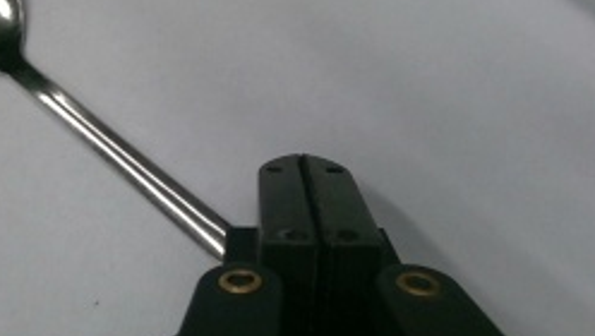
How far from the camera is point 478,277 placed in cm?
10.8

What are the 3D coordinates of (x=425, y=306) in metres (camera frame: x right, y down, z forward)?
(0.015, 0.016, 0.063)

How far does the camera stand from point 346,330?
74 mm

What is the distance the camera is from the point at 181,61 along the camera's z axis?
0.122 metres

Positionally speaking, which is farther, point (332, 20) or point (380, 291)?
point (332, 20)

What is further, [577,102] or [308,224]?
[577,102]

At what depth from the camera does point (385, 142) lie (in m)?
0.117

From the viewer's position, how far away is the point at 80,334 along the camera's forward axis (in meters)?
0.101

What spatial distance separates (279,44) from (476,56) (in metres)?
0.046

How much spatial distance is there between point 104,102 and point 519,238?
0.095 m

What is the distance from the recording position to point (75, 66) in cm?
12.1

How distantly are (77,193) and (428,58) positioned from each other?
8.5 centimetres

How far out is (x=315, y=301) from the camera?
0.074 meters

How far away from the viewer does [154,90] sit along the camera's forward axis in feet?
0.393

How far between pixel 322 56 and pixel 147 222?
0.182 feet

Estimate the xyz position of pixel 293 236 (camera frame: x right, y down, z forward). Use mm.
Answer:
(-1, 10, 74)

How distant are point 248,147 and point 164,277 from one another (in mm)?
33

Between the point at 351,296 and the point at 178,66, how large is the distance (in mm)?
74

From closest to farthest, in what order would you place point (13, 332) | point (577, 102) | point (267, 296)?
point (267, 296) → point (13, 332) → point (577, 102)

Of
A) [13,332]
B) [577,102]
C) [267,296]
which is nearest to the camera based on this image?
[267,296]

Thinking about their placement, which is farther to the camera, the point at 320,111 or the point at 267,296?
the point at 320,111

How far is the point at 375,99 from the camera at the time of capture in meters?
0.121

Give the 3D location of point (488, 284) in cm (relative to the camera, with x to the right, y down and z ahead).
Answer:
(3.7, 2.3, 10.8)
